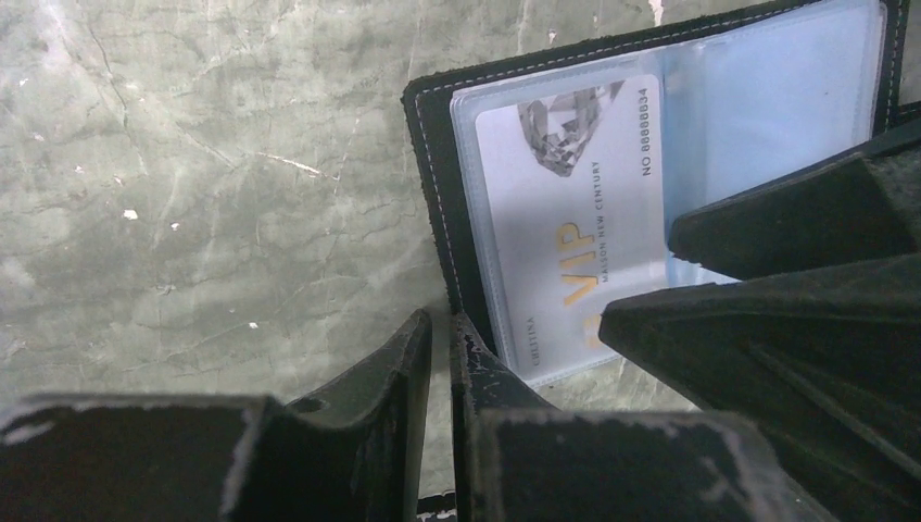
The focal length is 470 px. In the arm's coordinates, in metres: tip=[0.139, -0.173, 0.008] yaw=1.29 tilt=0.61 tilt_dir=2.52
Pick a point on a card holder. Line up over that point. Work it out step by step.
Card holder: at (776, 73)
Where the gripper would land: (436, 312)
Gap right in the image ≈ 0.097 m
Gap up in the image ≈ 0.075 m
Image right, in the arm's axes = (cos(yaw), sin(yaw)) = (cos(1.29), sin(1.29)) = (0.277, 0.961)
Image up, in the arm's axes = (-sin(yaw), cos(yaw)) = (-0.961, 0.277)
Move = gap right · image right + gap up · image up = 0.097 · (0.277, 0.961) + 0.075 · (-0.961, 0.277) = (-0.045, 0.114) m
Goal = tip + move = (0.139, -0.173) + (-0.045, 0.114) = (0.094, -0.059) m
Length of the move = √((-0.045)² + 0.114²) = 0.123 m
Already lined up (within 0.02 m)? 0.123 ≥ 0.02, so no
